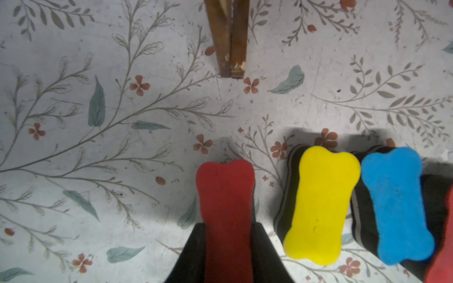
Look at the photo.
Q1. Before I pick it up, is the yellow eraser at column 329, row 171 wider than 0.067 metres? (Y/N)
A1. N

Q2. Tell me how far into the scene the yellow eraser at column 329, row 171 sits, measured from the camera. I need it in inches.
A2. about 4 inches

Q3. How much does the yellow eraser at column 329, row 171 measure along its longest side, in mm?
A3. about 67 millimetres

